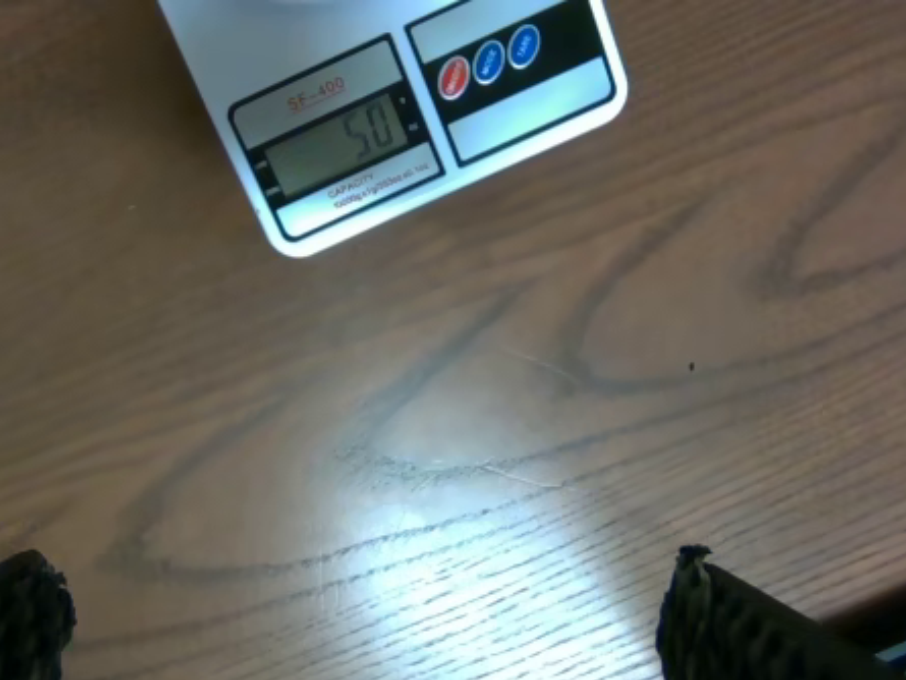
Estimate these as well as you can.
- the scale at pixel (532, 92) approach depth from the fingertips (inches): 7.9
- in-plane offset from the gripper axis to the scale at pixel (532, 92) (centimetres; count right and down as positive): [6.2, -5.6]
